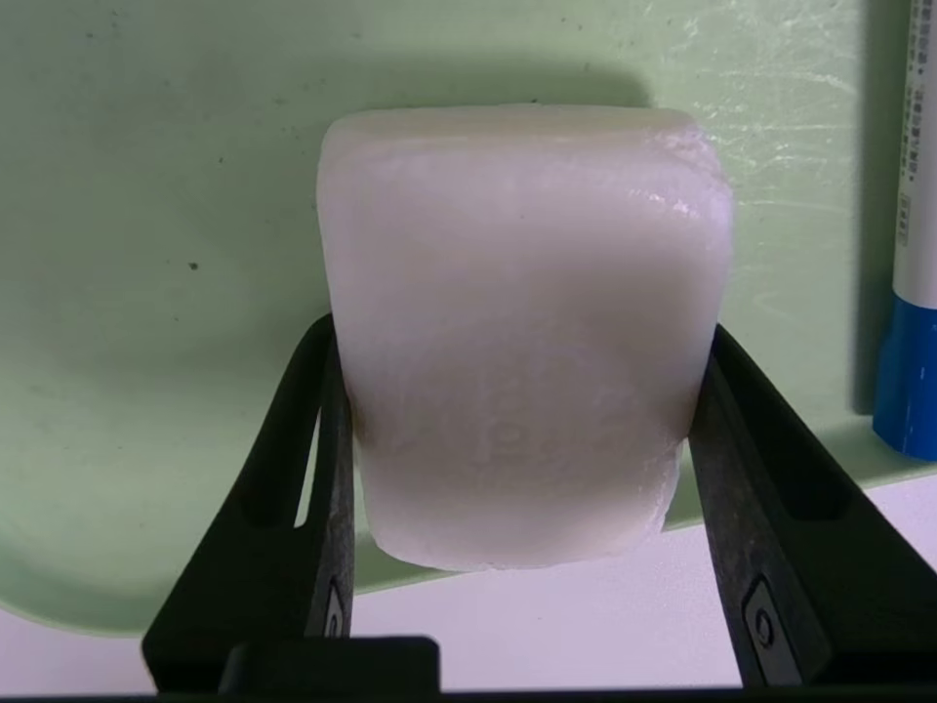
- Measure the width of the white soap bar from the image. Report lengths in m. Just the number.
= 0.062
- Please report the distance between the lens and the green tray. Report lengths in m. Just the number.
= 0.117
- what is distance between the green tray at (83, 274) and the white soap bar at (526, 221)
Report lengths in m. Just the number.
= 0.084
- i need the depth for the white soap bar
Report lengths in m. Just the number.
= 0.092
